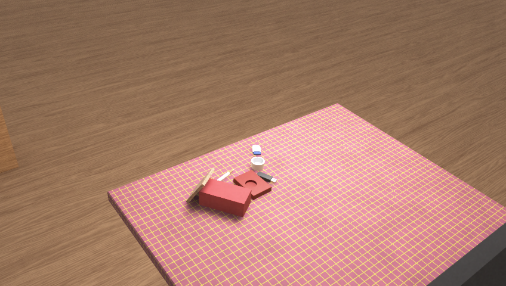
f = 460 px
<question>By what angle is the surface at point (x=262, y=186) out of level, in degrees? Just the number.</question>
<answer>0</answer>
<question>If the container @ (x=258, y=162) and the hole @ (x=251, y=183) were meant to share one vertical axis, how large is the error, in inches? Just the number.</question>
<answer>3.2</answer>
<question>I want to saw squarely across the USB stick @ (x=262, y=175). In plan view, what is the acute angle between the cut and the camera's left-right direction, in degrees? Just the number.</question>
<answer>65</answer>
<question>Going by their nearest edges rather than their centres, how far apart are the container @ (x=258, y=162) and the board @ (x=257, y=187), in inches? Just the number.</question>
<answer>0.6</answer>
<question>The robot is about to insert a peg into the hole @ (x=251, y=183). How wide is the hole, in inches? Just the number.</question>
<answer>1.1</answer>
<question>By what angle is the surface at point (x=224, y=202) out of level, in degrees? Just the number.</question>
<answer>90</answer>
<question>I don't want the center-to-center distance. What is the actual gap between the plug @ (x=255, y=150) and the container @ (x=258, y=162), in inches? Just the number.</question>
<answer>1.1</answer>
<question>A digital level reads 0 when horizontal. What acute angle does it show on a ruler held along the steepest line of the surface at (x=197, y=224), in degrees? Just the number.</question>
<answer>0</answer>
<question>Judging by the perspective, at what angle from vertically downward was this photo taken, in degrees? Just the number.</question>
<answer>54</answer>
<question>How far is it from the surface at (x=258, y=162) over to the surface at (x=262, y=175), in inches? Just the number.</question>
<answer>2.1</answer>
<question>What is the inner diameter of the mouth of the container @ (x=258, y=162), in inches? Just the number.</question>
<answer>1.1</answer>
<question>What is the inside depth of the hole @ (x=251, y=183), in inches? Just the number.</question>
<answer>0.3</answer>
